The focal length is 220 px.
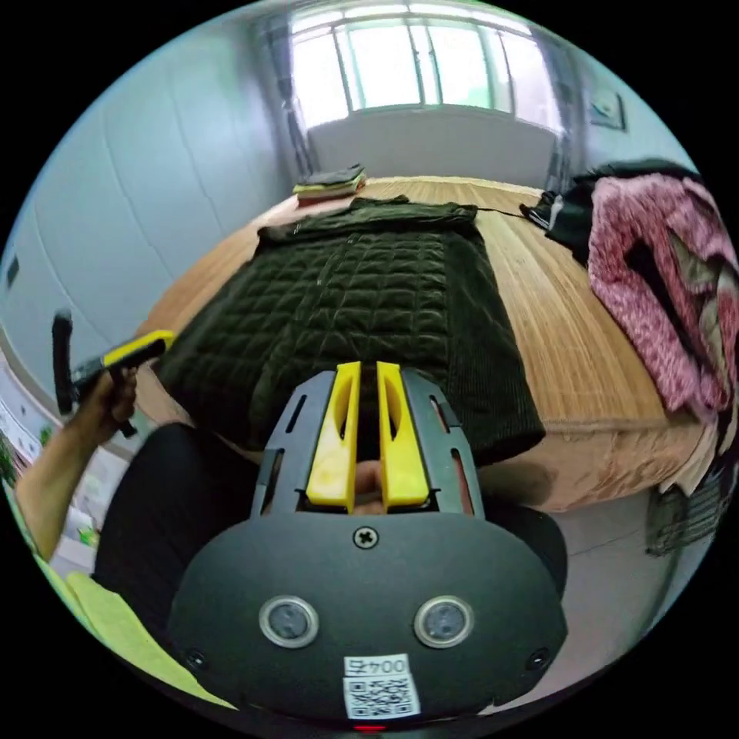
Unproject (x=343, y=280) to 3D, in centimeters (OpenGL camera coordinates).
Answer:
(-4.1, 13.8, -28.8)

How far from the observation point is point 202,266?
50.2cm

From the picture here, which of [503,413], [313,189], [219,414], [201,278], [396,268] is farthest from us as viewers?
[313,189]

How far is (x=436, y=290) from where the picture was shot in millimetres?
249

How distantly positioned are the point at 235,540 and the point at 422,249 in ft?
1.303

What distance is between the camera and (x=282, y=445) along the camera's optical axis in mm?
73

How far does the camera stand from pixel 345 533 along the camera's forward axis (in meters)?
0.046

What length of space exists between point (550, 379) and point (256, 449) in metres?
0.304

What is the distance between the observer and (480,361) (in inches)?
7.16

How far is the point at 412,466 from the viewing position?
6.8 centimetres

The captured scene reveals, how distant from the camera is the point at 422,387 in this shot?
0.099 metres

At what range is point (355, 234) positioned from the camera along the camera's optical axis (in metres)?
0.390

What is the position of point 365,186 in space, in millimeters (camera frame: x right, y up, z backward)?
(-37, 962, -835)

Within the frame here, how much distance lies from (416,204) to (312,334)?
0.528 m

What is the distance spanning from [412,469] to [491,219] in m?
0.644

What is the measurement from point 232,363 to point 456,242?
39.7 cm

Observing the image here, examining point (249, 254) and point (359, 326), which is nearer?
point (359, 326)

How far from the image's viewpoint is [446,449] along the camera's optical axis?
73 mm

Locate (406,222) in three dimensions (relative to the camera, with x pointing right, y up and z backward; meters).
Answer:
(0.070, 0.316, -0.369)

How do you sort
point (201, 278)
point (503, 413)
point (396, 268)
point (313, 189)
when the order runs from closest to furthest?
point (503, 413) → point (396, 268) → point (201, 278) → point (313, 189)

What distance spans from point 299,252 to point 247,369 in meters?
0.293

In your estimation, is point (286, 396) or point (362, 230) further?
point (362, 230)
